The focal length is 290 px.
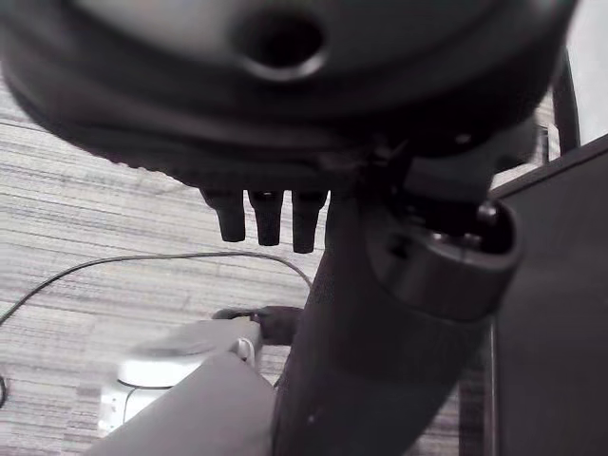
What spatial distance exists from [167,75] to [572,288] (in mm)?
415

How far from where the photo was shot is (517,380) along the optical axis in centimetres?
36.6

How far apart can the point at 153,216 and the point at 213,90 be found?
1.949ft

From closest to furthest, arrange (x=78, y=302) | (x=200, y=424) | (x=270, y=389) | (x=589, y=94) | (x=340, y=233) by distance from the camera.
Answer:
(x=340, y=233)
(x=200, y=424)
(x=270, y=389)
(x=78, y=302)
(x=589, y=94)

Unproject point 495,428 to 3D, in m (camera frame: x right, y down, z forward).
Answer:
(0.258, 0.258, 0.389)

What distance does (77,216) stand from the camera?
0.543 meters

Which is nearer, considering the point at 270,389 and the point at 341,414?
the point at 341,414

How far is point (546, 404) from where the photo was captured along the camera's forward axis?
1.052 ft

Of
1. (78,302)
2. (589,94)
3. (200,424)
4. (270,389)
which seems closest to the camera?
(200,424)

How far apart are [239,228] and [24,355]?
2.031 feet

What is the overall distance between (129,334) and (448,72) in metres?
0.636

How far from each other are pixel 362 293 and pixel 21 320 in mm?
691

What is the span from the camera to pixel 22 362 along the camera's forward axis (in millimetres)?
498

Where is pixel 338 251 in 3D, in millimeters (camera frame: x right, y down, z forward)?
(8, 3, 73)

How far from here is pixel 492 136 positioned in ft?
0.170

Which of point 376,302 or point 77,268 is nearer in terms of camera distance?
point 376,302

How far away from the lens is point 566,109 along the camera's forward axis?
30.52 inches

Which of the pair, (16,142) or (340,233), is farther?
(16,142)

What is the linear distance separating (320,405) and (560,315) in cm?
36.4

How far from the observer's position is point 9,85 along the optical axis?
2.07 inches

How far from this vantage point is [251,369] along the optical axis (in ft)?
0.722

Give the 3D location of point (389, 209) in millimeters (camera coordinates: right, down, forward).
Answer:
(18, -6, 60)

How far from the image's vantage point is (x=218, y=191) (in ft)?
0.366
